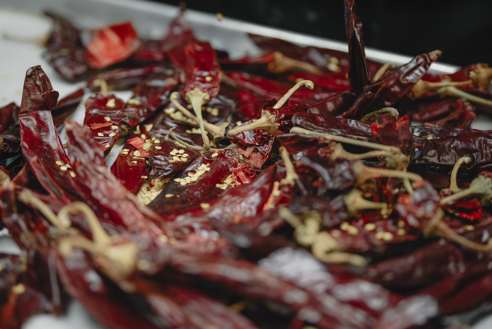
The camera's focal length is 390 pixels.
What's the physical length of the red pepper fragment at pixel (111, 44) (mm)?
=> The object referred to as the red pepper fragment at pixel (111, 44) is roughly 53 mm long.
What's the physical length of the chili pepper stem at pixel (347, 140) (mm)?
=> The object referred to as the chili pepper stem at pixel (347, 140) is roughly 60 mm long.
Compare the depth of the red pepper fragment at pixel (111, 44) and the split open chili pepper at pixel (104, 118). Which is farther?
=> Comparing the red pepper fragment at pixel (111, 44) with the split open chili pepper at pixel (104, 118), the object at greater depth is the red pepper fragment.
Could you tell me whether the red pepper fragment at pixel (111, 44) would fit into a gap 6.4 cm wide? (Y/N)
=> Y.
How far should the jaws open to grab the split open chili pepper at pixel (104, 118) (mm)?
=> A grasp on the split open chili pepper at pixel (104, 118) requires a jaw opening of about 26 mm.
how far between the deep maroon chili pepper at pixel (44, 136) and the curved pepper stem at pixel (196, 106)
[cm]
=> The vector from the deep maroon chili pepper at pixel (44, 136) to the curved pepper stem at pixel (196, 106) has a length of 9.6 cm.
